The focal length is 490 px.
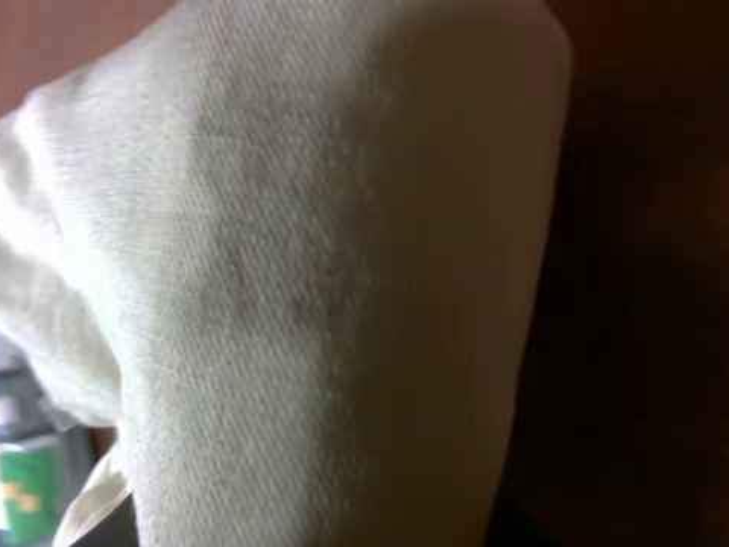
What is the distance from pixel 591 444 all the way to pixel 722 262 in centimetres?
3.9

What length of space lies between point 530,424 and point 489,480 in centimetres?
4.1

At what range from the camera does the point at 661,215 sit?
3.35 inches

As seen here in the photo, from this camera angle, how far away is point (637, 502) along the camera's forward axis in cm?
9.1

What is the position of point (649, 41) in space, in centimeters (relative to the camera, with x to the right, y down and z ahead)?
(4.6, -3.8, 8.4)

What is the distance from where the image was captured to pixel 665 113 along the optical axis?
0.083 meters

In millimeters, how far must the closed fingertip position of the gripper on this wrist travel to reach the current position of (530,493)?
45

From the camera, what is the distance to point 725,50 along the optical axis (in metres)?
0.077

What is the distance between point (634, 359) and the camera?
0.090 meters

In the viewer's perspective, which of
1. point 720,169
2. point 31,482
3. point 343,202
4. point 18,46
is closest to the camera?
point 343,202

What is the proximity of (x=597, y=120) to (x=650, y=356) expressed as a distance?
42mm

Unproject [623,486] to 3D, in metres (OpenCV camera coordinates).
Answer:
(0.047, 0.039, 0.092)

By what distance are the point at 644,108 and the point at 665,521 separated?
7.0cm

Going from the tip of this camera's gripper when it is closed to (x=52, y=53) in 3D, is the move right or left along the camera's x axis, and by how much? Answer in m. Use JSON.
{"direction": "left", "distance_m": 0.199}

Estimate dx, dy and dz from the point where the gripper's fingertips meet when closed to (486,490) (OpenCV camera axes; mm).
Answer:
(24, -6, -28)

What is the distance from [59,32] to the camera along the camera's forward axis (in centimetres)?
29.5

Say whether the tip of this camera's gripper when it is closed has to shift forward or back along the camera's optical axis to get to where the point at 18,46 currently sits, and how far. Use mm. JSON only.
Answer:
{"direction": "forward", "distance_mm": 273}

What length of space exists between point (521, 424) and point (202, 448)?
0.070 m

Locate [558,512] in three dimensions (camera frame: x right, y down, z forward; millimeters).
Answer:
(38, 48, 101)

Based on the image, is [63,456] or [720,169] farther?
[63,456]

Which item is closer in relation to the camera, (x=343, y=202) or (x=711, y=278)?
(x=343, y=202)

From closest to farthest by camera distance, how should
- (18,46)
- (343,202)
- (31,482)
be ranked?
1. (343,202)
2. (31,482)
3. (18,46)

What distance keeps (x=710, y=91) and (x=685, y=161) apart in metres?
0.011

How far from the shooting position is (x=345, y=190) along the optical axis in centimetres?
5.8

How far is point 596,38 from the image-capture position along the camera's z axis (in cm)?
8.9

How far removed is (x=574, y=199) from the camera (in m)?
0.094
